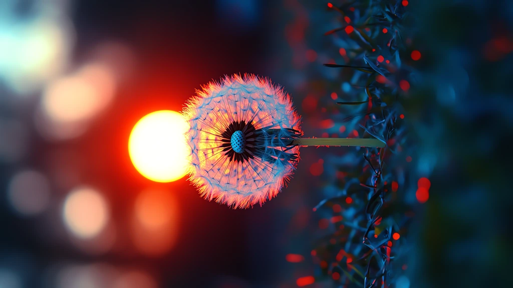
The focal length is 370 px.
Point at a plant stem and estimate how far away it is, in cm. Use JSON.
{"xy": [339, 142], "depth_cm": 13.1}
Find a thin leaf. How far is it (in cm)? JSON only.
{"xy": [351, 103], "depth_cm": 14.5}
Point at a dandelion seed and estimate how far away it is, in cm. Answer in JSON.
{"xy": [247, 140], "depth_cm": 13.7}
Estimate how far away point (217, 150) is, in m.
0.15
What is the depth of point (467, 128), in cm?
9.9
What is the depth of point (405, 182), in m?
0.12
